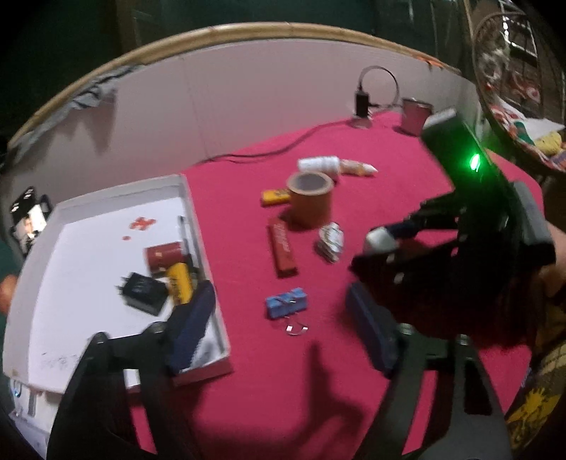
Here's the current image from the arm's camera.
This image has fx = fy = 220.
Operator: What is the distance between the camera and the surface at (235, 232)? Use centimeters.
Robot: 26.4 cm
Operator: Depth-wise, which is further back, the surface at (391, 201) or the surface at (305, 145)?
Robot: The surface at (305, 145)
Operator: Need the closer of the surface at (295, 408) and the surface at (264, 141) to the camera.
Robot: The surface at (295, 408)
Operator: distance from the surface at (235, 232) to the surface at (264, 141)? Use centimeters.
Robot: 31.4 cm
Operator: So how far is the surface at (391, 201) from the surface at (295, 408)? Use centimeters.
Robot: 26.8 cm
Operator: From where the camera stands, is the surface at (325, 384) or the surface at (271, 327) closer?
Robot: The surface at (325, 384)
